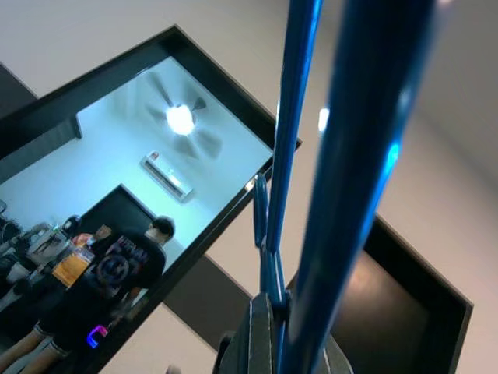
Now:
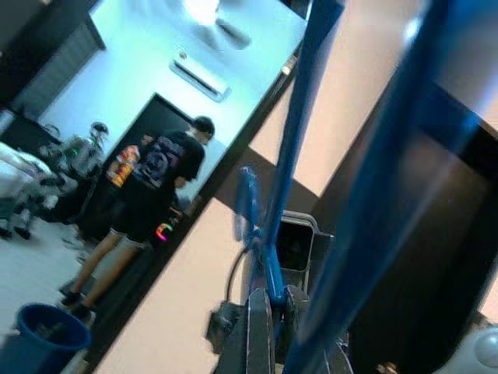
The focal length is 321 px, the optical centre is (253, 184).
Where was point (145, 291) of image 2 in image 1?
out of view
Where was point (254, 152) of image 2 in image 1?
[210, 259]
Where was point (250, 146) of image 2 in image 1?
[207, 252]
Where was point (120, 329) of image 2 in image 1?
out of view
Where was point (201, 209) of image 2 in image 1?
[147, 315]
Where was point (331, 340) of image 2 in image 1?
on the gripper
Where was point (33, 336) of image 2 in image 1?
out of view
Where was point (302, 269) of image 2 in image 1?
out of view
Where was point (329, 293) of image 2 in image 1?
on the gripper
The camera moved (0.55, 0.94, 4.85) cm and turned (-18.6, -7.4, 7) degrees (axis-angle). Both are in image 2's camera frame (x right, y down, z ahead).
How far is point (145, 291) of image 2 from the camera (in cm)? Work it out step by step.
Match in image 1: out of view, so can't triangulate
Estimated depth ≈ 107.8 cm
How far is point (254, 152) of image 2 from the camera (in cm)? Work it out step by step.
Match in image 1: (210, 259)
Lens distortion: small
Corrected for the turn = (210, 259) rotated by (18.6, 7.4, -7) degrees = (255, 155)
Parallax in y = 155 − 152 = 3 px, too small to triangulate
Estimated depth ≈ 110.8 cm
